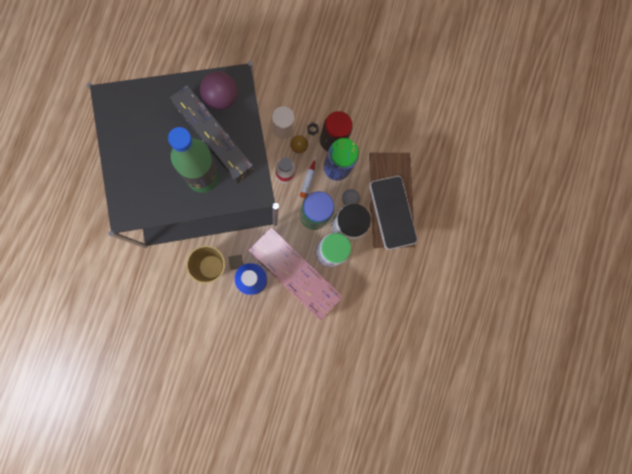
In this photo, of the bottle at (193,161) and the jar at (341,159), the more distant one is the jar.
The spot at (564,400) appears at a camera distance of 46.4 inches.
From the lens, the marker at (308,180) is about 46.0 inches away.
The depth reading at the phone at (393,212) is 42.8 inches.
